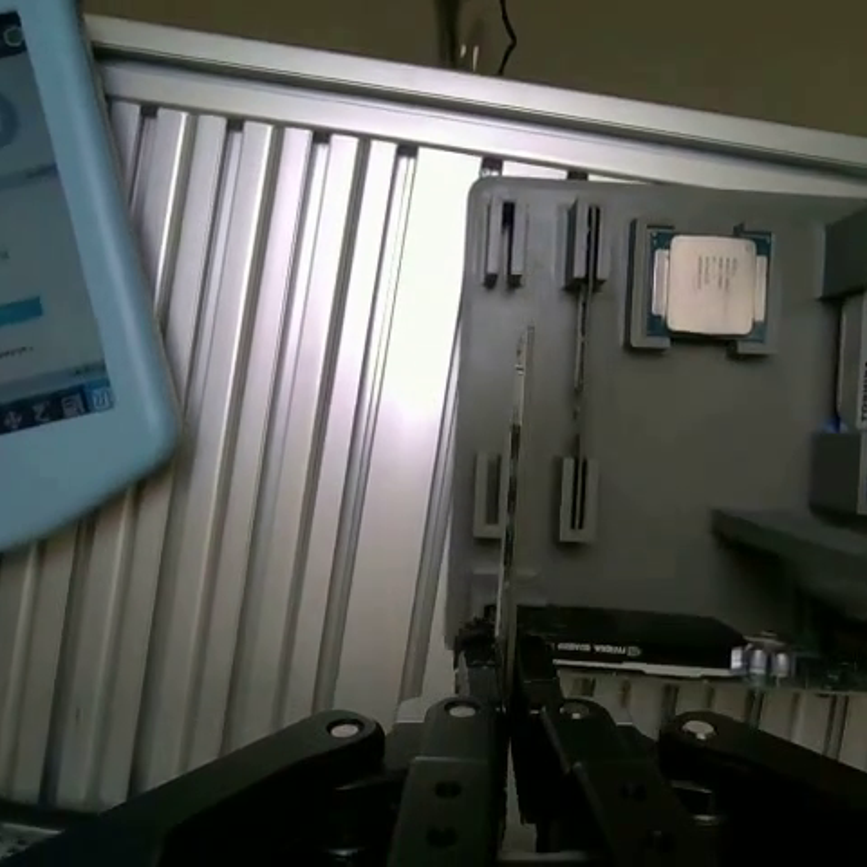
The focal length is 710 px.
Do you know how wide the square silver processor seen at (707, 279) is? ~4.8 cm
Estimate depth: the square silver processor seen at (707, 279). ~30.3 cm
